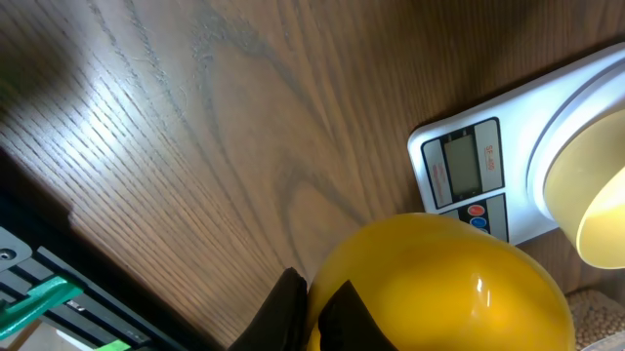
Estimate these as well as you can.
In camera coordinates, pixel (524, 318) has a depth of 0.10 metres.
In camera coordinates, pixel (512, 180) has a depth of 0.25 metres.
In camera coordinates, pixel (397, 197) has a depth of 0.27 metres.
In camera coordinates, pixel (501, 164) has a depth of 0.24 metres.
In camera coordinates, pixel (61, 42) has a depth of 0.17 metres.
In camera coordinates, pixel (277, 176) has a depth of 0.24 metres.
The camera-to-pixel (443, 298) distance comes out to 0.10 metres.
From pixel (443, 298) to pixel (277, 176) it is 0.16 metres.
